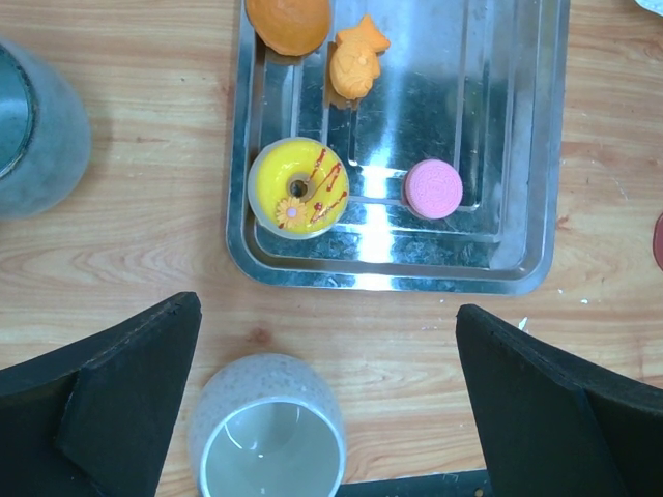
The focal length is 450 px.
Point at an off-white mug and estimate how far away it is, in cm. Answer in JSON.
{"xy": [267, 432], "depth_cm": 31.5}
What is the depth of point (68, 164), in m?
0.24
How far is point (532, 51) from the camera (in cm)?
36.3
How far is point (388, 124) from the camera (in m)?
0.34
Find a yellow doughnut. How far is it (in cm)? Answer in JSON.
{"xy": [297, 178], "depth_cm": 29.6}
